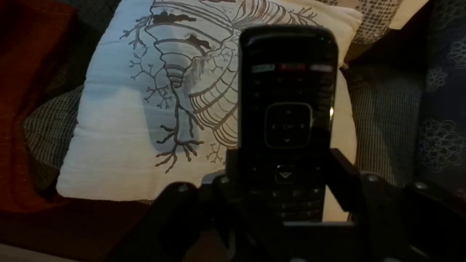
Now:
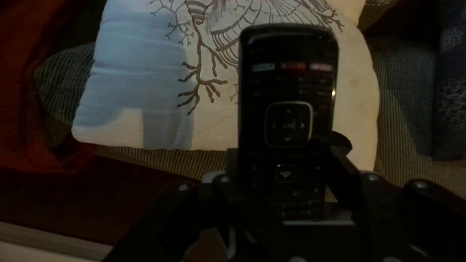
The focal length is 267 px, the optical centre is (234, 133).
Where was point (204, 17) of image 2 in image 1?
[182, 80]
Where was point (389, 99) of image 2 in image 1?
[374, 133]
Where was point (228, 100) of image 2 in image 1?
[204, 159]
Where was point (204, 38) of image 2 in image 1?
[181, 101]
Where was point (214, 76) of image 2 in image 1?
[191, 137]
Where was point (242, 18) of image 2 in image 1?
[220, 79]
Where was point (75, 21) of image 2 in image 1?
[65, 63]
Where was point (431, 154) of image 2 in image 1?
hidden
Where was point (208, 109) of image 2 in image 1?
[185, 168]
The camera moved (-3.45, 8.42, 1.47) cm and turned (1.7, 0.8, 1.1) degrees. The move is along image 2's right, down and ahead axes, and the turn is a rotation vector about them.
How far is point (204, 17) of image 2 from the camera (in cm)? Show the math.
Same point in image 1: (182, 80)
Lens distortion: small
With the camera's turn undone = (182, 80) rotated by (-1.7, -0.8, -1.1) degrees = (177, 89)
Parallax in y = 89 - 17 = 72 px
Pixels from centre = 89 - 133 = -44 px
Depth = (focal length × move down - pixels from centre × move ahead) / parallax = (267 × 8.42 - (-44) × 1.47) / 72 = (2248.14 - (-64.68)) / 72 = 2312.82 / 72 = 32.1 cm
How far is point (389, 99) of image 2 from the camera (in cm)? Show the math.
Same point in image 1: (374, 133)
Lens distortion: small
With the camera's turn undone = (374, 133) rotated by (-1.7, -0.8, -1.1) degrees = (369, 138)
Parallax in y = 138 - 99 = 39 px
Pixels from centre = 138 - 133 = 5 px
Depth = (focal length × move down - pixels from centre × move ahead) / parallax = (267 × 8.42 - 5 × 1.47) / 39 = (2248.14 - 7.35) / 39 = 2240.79 / 39 = 57.5 cm
